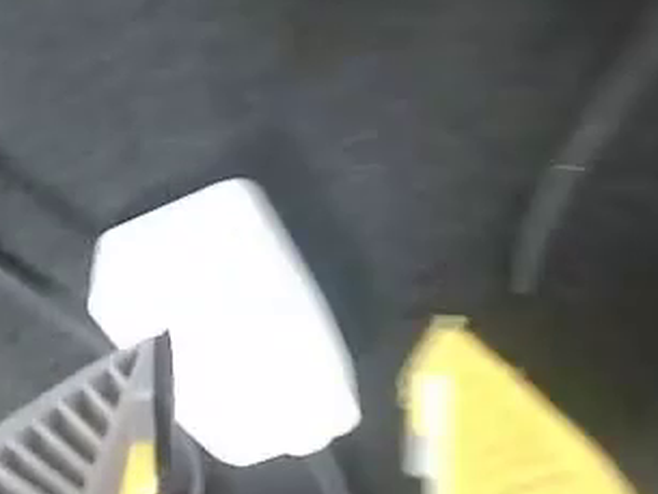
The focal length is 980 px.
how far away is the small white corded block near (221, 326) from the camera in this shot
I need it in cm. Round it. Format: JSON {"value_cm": 17}
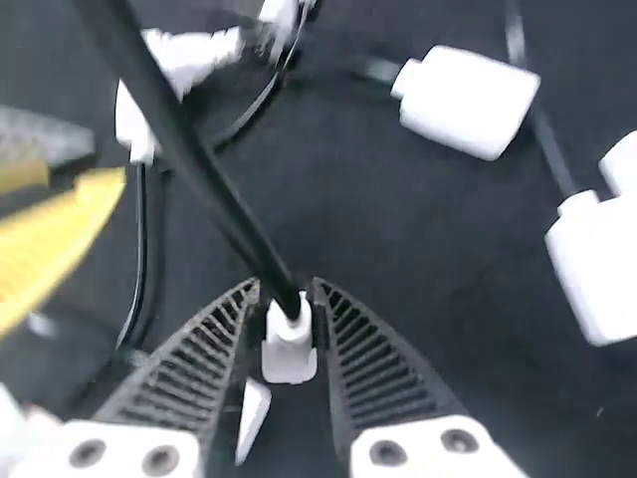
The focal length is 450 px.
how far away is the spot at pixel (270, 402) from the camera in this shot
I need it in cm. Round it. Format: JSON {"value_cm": 20}
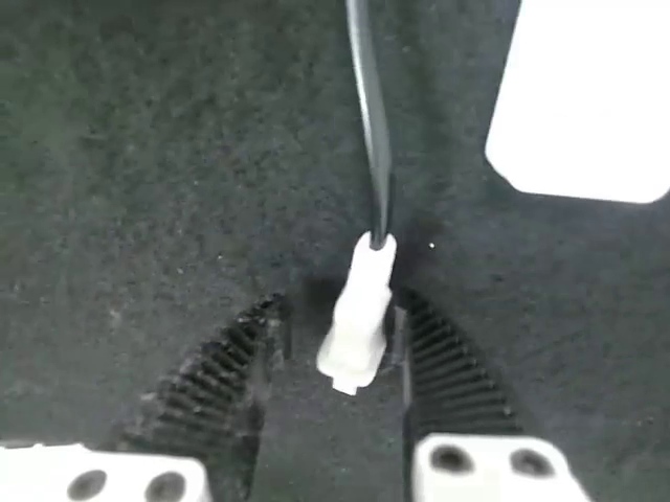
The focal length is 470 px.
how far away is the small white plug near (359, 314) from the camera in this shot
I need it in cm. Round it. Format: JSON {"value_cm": 11}
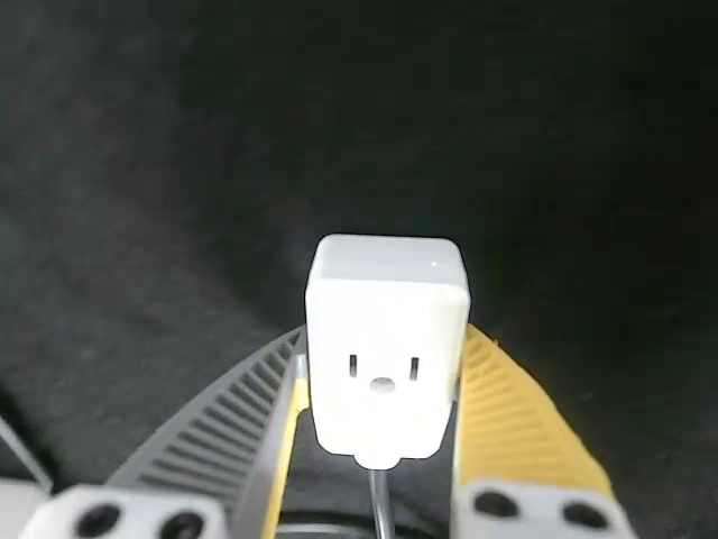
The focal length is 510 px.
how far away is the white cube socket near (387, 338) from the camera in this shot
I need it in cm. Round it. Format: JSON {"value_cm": 10}
